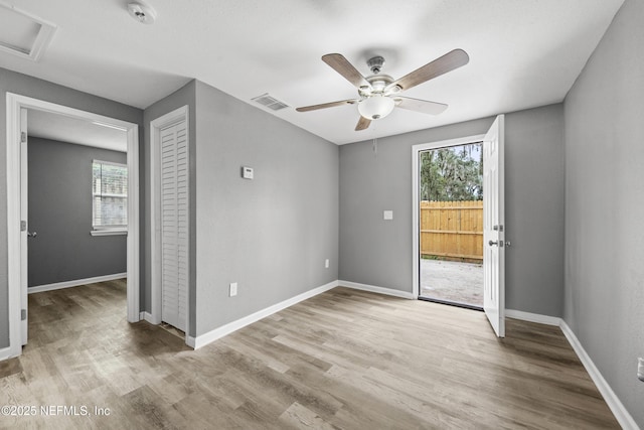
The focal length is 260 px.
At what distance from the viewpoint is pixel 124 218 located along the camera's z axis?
5.05m

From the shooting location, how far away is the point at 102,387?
5.97 feet

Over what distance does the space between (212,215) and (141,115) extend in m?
1.61

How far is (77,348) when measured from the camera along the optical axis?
91.7 inches

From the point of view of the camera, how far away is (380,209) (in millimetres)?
4051

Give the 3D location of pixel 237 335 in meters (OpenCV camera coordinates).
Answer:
(-0.82, 1.19, 2.60)

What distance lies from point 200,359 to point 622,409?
2.79m

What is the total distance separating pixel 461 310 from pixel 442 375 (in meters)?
1.55

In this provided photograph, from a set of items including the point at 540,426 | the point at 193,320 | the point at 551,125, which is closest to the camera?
the point at 540,426

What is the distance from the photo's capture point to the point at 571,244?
2.52 metres

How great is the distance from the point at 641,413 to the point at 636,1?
212 centimetres

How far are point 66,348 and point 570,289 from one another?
4635mm

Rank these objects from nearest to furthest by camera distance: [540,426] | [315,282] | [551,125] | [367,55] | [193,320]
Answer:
[540,426]
[367,55]
[193,320]
[551,125]
[315,282]

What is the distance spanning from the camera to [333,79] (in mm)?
2328

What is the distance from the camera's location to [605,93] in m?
1.78

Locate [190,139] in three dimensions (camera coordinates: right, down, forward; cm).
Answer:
(-119, -69, 241)

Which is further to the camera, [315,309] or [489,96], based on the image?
[315,309]

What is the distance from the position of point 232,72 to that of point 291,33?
2.41 ft

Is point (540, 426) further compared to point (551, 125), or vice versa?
point (551, 125)

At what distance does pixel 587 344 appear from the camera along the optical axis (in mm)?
2062

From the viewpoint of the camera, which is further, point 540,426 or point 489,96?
point 489,96

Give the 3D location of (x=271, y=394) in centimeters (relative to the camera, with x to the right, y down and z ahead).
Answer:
(-34, 119, 177)

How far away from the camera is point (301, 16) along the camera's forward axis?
1611 millimetres
